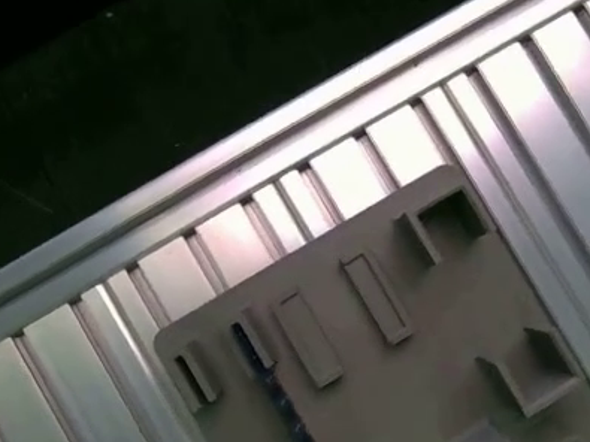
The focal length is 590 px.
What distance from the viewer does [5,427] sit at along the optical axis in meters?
0.36

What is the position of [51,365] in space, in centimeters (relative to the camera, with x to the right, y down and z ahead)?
(-14.4, 8.6, 35.8)

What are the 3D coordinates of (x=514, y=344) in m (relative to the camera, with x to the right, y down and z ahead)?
(0.129, 0.072, 0.335)

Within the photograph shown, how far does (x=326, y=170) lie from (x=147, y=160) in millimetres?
875

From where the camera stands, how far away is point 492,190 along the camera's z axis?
13.86 inches

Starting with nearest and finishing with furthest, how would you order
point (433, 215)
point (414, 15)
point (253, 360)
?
point (253, 360) → point (433, 215) → point (414, 15)

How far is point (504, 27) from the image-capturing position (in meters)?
0.36

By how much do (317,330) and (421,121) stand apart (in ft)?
0.47

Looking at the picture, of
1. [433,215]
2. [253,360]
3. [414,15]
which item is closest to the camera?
[253,360]

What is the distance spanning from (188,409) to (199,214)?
0.12m

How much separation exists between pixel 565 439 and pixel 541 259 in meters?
0.11

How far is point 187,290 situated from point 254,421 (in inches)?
3.42

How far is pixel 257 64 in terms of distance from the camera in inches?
46.44

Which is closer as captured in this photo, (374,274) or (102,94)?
(374,274)

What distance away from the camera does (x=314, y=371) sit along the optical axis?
0.33 metres

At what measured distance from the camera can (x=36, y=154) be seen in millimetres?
1196

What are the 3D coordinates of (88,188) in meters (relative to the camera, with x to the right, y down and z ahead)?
(-0.397, -0.061, 1.180)

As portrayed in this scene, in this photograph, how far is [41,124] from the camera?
120.2 cm

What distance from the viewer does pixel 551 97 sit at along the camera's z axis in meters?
0.35

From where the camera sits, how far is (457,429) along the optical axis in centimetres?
33.3

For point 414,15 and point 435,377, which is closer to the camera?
point 435,377

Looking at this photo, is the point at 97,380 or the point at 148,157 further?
the point at 148,157

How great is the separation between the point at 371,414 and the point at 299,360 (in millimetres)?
52
